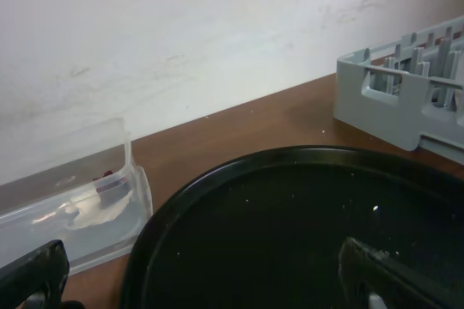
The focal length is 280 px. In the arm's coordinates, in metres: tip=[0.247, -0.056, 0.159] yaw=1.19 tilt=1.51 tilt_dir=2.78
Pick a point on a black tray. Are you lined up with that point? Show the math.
Black tray: at (237, 245)
Spot straight below the gripper: below the picture
Offset right in the picture ≈ -0.001 m
Offset up in the picture ≈ 0.151 m
Picture right, in the arm's axes = (cos(yaw), sin(yaw)) = (cos(1.19), sin(1.19)) = (0.372, 0.928)
Picture up, in the arm's axes = (-sin(yaw), cos(yaw)) = (-0.928, 0.372)
Move = offset right * picture right + offset up * picture up = -0.001 * (0.372, 0.928) + 0.151 * (-0.928, 0.372) = (-0.141, 0.055) m
New position = tip + move = (0.247, -0.056) + (-0.141, 0.055) = (0.106, -0.001) m
Length of the move = sqrt((-0.141)^2 + 0.055^2) = 0.151 m
Lined up (within 0.02 m)? 0.151 >= 0.02, so no
